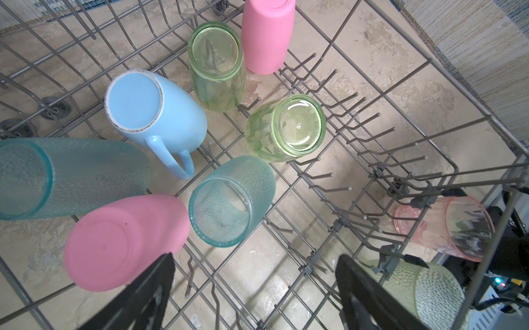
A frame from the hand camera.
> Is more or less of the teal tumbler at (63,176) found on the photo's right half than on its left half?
Less.
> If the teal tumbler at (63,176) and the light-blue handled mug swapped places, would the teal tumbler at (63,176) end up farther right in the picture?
Yes.
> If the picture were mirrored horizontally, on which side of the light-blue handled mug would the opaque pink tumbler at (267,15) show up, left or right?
Left.
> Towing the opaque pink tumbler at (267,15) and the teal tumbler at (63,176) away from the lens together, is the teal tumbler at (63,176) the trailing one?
Yes.
